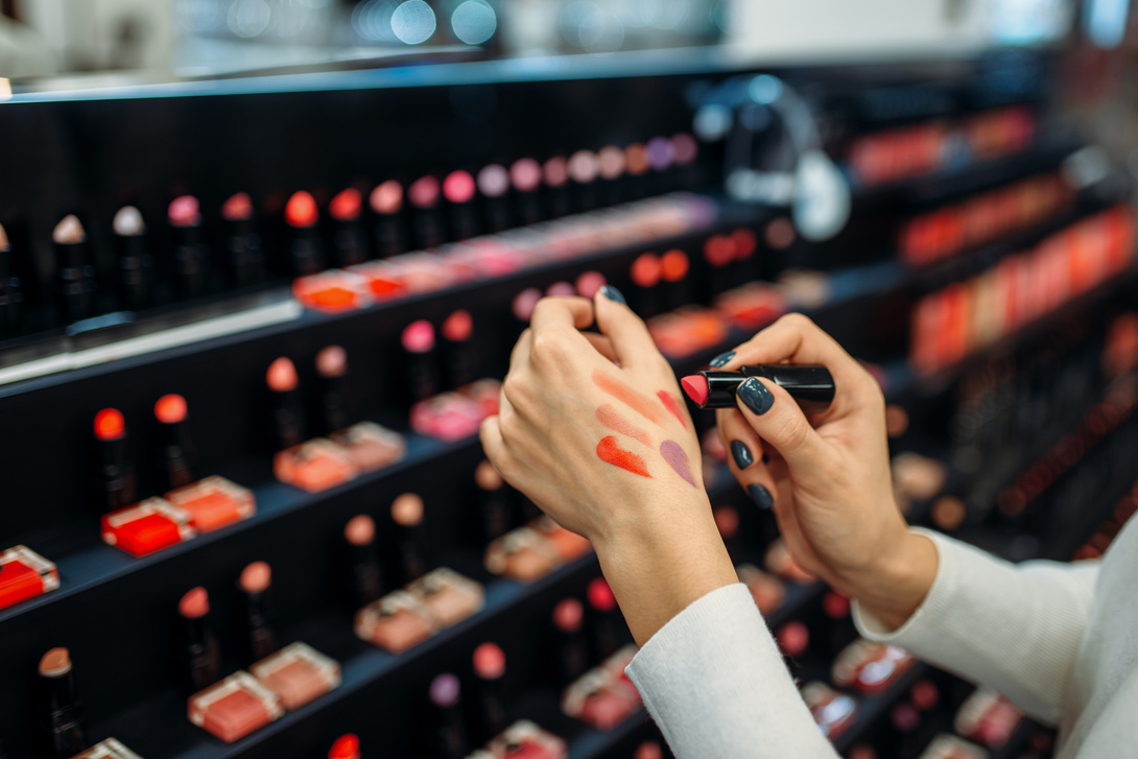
Query: Measure the straight-line distance from the red compact case at column 234, row 707 to the red cosmetic product at column 113, row 463. (in millimetres) Digits only.
Result: 179
Query: Measure the straight-line distance from the lipstick tube at column 784, row 376 to the surface at column 224, row 402. (in millimetres) Digits only.
Result: 417
Query: Measure the straight-line distance from the surface at column 40, row 523 to the surface at column 278, row 378. (in millimetres) Digits only.
Result: 181
Query: Find out if the red cosmetic product at column 113, row 463 is farther than 1000 millimetres from the camera
Result: No
Query: Guess how far the red compact case at column 234, row 707 is from the lens. (in millimetres) Digits only.
Result: 815
